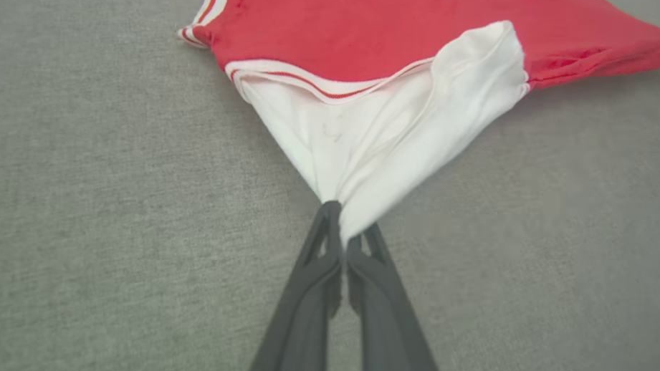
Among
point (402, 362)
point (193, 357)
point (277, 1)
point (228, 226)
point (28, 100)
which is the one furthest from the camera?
point (277, 1)

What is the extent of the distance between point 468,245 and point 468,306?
1.33 inches

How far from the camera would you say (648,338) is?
0.611 ft

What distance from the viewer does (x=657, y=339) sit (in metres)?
0.187

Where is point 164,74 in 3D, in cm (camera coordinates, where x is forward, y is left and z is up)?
(22.2, 10.0, 6.8)

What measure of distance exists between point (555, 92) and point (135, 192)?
11.62 inches

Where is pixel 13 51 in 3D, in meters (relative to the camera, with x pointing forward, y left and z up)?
(0.220, 0.191, 0.082)

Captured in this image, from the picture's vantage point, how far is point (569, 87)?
0.268 m

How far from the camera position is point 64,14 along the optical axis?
0.796 feet

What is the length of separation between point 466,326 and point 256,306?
0.105 m

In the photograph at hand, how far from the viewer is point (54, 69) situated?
0.215 metres

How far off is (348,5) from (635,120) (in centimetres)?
25.3

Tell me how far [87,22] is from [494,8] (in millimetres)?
328

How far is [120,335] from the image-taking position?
0.149 m

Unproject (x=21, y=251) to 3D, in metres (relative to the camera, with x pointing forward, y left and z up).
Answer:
(0.160, 0.135, -0.029)

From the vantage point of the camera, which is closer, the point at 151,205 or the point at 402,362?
the point at 402,362

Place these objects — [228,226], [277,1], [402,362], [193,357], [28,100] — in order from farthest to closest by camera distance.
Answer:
1. [277,1]
2. [28,100]
3. [228,226]
4. [193,357]
5. [402,362]

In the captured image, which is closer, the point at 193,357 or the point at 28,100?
the point at 193,357

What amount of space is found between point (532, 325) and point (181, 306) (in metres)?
0.175

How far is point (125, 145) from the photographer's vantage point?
0.192 meters

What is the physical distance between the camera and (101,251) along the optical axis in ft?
0.538

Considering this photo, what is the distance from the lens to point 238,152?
19.9 cm

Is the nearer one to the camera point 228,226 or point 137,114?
point 228,226
